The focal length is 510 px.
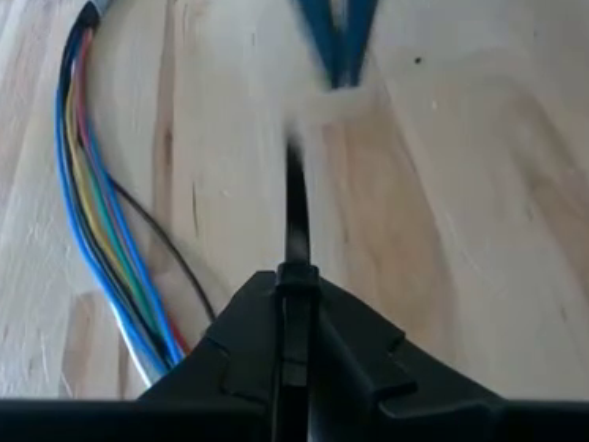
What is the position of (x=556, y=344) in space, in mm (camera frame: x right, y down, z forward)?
(66, 31, 138)

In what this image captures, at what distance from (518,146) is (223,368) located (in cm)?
14.1

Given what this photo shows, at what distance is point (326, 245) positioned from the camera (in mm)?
171

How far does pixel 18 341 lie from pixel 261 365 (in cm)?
15.9

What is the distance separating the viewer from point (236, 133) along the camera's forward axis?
0.211 meters

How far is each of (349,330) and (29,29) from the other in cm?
33.7

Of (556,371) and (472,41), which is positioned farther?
(472,41)

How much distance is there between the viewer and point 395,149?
7.27 inches

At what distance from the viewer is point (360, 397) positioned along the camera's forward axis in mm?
63

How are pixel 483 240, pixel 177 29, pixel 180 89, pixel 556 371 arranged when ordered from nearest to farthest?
pixel 556 371, pixel 483 240, pixel 180 89, pixel 177 29

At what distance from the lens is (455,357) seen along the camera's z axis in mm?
143

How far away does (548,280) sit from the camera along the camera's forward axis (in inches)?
5.80

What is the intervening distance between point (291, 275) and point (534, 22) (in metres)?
0.155

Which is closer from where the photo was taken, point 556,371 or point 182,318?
point 556,371

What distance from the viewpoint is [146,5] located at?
288 mm

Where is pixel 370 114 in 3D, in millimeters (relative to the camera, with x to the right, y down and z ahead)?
(28, -40, 196)

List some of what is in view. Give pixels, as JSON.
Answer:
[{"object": "thin black strip", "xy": [294, 258]}]

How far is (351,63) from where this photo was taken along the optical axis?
6.22 inches
